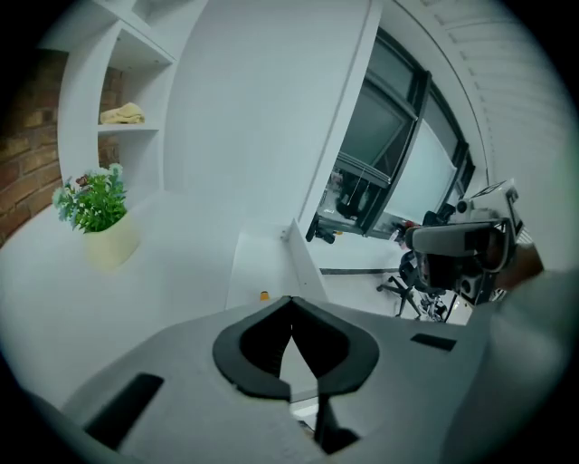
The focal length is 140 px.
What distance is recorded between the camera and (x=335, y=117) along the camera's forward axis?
64.1cm

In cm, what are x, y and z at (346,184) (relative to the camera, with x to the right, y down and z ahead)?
(56.7, -44.8, 127.2)

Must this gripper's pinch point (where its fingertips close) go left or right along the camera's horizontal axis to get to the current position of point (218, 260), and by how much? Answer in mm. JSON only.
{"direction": "left", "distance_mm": 160}

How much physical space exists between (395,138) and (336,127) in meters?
1.039

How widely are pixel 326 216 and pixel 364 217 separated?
0.525m

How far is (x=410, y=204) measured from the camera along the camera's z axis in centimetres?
145.5

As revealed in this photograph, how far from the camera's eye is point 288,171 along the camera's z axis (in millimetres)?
774

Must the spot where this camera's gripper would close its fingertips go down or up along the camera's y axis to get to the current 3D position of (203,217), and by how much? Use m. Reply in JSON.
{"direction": "up", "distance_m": 0.088}

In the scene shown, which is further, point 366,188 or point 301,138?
point 366,188

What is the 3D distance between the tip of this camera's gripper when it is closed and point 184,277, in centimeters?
22.8

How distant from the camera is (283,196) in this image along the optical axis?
0.855 m

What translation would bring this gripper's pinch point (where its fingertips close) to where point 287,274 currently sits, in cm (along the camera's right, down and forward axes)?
(-1.5, 10.1, 34.6)

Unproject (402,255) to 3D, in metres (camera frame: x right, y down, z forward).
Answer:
(1.626, 0.373, 1.625)

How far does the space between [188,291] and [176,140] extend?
81.3cm

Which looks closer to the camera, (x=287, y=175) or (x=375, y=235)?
(x=287, y=175)

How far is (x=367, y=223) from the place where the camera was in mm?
1499

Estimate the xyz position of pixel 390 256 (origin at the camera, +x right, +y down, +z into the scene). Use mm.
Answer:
(1340, 367, 1553)

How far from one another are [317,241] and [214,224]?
3.057 feet

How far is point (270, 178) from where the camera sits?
0.775 meters

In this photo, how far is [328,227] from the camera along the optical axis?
137.9 cm

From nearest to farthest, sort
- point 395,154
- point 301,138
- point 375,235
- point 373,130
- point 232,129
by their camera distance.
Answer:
1. point 232,129
2. point 301,138
3. point 373,130
4. point 395,154
5. point 375,235

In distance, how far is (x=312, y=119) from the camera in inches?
24.84

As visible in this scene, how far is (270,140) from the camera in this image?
2.159 ft

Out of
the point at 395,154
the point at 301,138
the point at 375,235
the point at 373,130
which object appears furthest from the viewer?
the point at 375,235

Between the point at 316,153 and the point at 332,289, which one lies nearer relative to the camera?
the point at 316,153

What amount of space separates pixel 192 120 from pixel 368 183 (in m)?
1.578

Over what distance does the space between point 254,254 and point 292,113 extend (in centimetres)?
72.9
